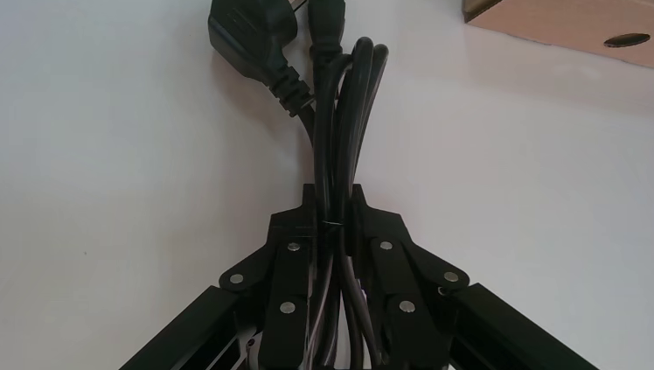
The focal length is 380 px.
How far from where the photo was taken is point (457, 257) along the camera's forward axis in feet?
0.637

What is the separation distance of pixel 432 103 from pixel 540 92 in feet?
0.243

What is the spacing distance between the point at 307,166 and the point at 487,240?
105 millimetres

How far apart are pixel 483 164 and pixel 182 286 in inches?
6.20

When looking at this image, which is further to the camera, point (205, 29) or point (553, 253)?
point (553, 253)

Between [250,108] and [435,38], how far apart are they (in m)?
0.102

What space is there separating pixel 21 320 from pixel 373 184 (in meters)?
0.148

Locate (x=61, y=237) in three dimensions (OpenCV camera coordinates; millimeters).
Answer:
(-97, 19, 135)

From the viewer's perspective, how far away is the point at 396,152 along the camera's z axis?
0.184 m

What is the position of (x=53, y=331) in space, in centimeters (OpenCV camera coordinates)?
(-10.0, 5.3, 13.2)

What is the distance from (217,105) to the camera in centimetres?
15.6

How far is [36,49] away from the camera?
13.4 cm

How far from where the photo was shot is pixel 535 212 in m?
0.215

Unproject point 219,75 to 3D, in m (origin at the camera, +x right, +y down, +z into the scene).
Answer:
(-0.044, -0.045, 0.157)

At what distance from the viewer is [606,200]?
9.31 inches

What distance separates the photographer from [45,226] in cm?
13.3

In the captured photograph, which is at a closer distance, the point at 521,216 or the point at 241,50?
the point at 241,50

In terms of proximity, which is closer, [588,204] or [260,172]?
[260,172]

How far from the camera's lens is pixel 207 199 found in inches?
6.02

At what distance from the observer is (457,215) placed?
0.195 metres

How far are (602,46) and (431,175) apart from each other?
0.128 m
